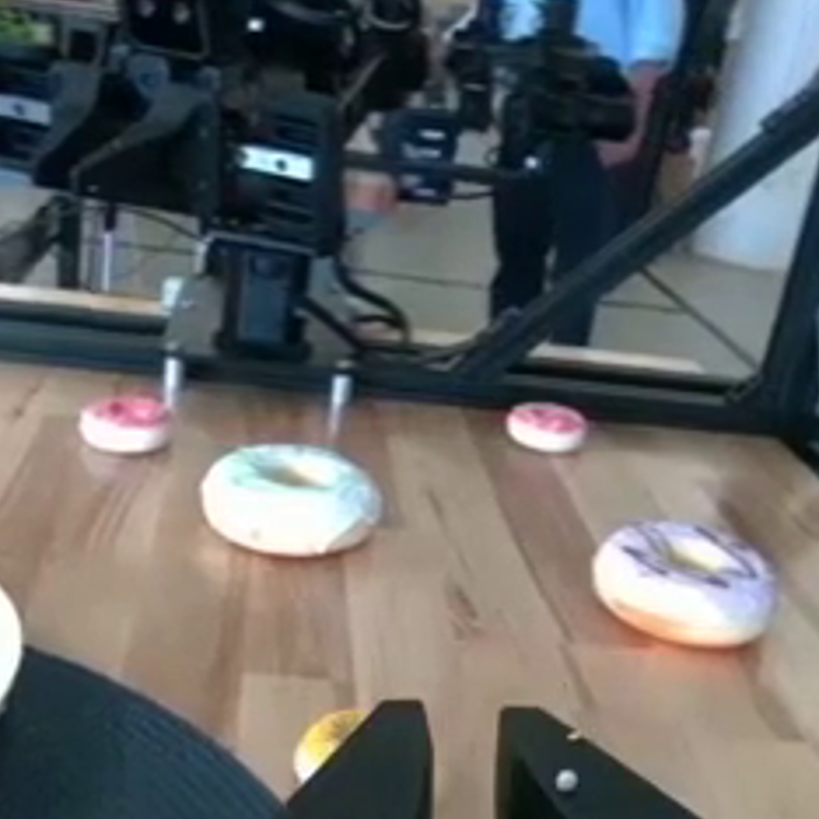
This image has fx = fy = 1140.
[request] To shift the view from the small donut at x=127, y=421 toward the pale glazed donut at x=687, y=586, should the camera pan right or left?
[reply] right
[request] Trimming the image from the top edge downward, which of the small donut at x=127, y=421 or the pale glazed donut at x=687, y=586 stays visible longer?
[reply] the pale glazed donut
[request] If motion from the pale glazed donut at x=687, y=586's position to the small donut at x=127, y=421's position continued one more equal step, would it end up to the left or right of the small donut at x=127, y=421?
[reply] left
